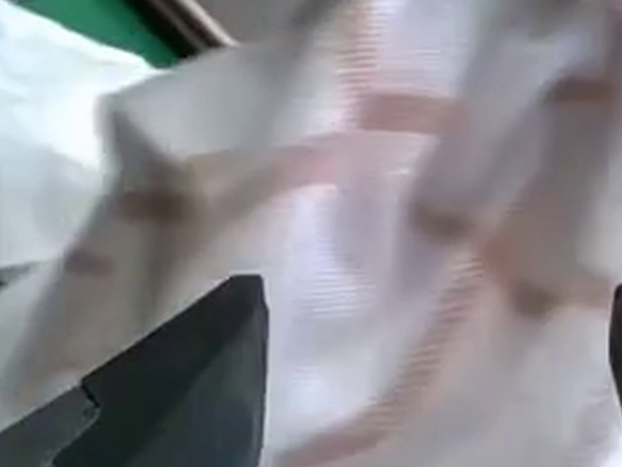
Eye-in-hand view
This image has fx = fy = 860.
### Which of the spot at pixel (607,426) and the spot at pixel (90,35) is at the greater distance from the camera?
spot at pixel (90,35)

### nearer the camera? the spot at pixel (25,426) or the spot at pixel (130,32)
spot at pixel (25,426)

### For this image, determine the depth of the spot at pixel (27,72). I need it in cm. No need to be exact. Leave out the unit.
45

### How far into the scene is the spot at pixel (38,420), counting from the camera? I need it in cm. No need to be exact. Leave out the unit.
7

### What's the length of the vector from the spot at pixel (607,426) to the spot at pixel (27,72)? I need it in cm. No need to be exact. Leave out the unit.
37

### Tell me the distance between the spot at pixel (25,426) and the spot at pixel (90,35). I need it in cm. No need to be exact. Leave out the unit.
48

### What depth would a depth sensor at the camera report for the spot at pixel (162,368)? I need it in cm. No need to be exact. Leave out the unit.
8

